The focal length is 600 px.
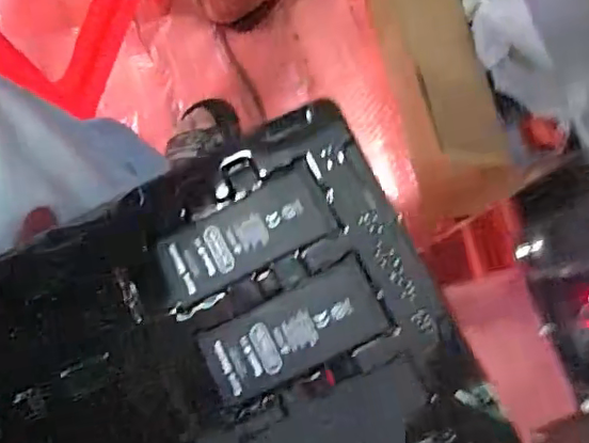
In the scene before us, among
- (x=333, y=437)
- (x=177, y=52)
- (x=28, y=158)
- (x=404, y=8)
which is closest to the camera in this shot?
(x=333, y=437)

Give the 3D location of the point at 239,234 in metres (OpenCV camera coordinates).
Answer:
(-0.031, 0.007, 0.345)

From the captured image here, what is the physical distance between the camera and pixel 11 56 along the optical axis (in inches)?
26.68

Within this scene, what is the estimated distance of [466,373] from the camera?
0.328 metres

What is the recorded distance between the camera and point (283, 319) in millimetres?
338

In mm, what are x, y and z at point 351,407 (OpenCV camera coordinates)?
(31, 101, 329)

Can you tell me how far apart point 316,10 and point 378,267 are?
0.716m

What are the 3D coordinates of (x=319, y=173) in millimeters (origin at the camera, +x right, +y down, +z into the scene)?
(14, -28, 346)

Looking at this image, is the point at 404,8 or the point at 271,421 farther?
the point at 404,8

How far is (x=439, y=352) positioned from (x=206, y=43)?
773 millimetres

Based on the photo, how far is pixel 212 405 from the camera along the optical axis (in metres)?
0.333

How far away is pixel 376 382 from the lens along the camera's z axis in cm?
33.0

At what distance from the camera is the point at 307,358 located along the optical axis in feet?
1.092

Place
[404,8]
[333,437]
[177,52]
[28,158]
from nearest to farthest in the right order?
[333,437]
[28,158]
[404,8]
[177,52]

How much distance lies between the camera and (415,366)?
0.329 meters

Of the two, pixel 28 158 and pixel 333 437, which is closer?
pixel 333 437

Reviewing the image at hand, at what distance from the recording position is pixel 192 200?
13.79 inches

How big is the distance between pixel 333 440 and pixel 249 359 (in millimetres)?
63

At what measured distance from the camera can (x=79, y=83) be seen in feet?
2.687

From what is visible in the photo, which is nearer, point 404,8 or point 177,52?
point 404,8

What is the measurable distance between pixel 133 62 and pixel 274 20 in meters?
0.241

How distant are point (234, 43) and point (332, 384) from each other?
2.582 ft

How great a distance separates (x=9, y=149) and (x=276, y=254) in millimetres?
282
